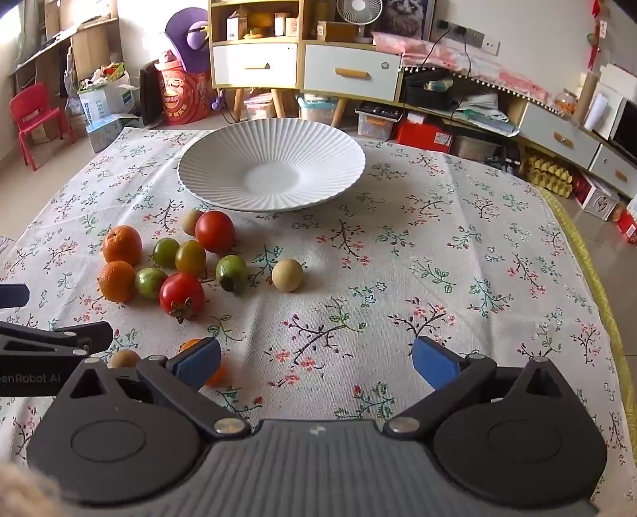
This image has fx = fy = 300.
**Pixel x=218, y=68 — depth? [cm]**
96.1cm

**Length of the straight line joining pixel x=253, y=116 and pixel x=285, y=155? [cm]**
100.2cm

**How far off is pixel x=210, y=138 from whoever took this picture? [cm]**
33.2cm

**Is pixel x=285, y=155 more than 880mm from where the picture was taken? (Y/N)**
N

